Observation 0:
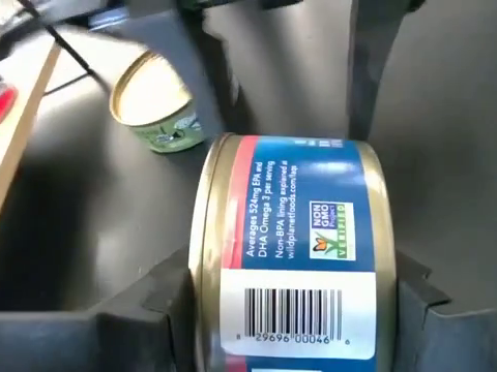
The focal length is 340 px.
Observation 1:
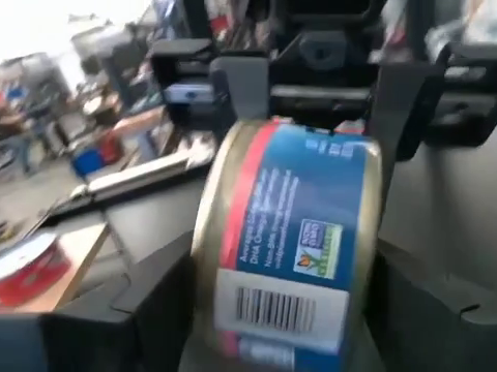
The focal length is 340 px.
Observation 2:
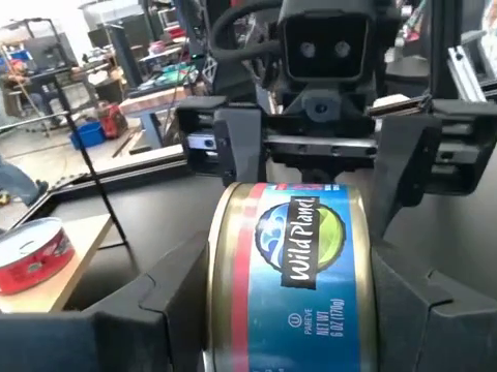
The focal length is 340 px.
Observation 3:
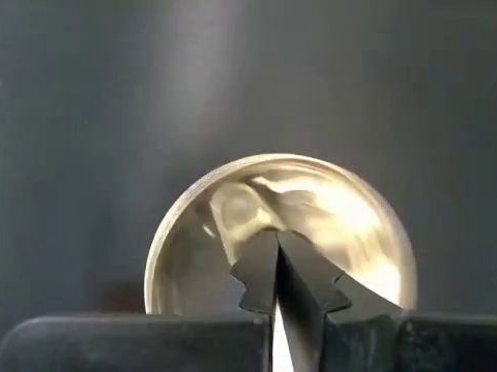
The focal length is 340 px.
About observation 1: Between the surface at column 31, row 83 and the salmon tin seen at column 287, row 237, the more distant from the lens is the surface at column 31, row 83.
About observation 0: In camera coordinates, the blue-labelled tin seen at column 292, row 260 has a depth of 7.8 centimeters.
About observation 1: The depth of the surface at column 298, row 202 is 8.5 centimeters.
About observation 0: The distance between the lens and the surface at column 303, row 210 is 8.4 centimeters.
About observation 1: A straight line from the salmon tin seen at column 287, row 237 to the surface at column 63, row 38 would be 487.3 centimeters long.
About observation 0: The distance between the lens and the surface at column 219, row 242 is 8.3 centimeters.
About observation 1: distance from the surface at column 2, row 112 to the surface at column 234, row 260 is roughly 501.9 centimeters
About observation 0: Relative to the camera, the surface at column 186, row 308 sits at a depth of 6.6 centimeters.
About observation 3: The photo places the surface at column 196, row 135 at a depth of 14.8 centimeters.
